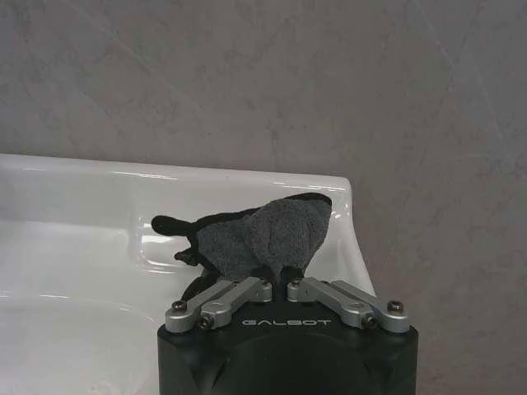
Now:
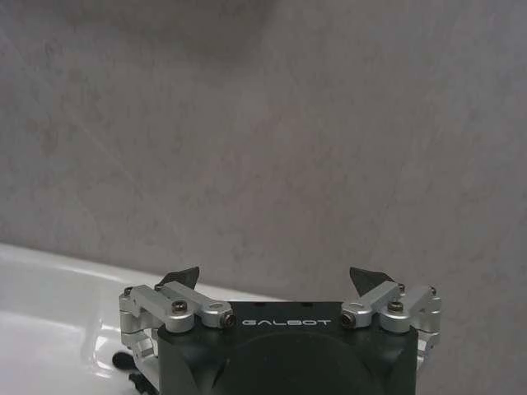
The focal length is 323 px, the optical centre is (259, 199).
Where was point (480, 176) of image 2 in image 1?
out of view
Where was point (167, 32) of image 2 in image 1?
out of view
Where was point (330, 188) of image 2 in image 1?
[384, 24]
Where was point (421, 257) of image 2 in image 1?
[501, 103]
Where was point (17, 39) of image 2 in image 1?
out of view
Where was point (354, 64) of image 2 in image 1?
out of view
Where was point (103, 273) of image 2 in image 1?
[130, 171]
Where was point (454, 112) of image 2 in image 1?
out of view
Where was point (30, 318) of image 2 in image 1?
[72, 226]
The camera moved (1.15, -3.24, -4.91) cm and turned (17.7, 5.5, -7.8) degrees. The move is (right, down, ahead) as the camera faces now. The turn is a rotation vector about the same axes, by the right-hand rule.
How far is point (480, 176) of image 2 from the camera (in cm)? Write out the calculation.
Match in image 1: out of view, so can't triangulate
Depth by eye: about 36.0 cm
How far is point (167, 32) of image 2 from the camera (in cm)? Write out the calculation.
Match in image 1: out of view, so can't triangulate
Depth by eye: about 29.9 cm
